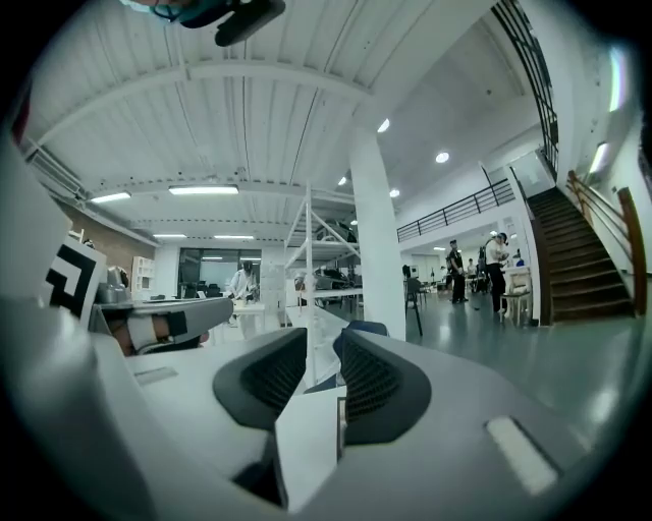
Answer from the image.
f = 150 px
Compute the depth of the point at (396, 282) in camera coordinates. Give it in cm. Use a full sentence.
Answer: The camera is separated from the point at (396, 282) by 108.3 centimeters.
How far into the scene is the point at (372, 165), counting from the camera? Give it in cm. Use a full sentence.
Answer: From where the picture was taken, the point at (372, 165) is about 124.7 centimeters away.
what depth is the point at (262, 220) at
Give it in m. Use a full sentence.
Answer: Along the camera's viewing axis, the point at (262, 220) is 4.082 meters out.
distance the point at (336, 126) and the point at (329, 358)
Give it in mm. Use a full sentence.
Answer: The actual distance between the point at (336, 126) and the point at (329, 358) is close to 2441 millimeters.
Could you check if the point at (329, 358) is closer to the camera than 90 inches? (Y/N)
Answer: Y.
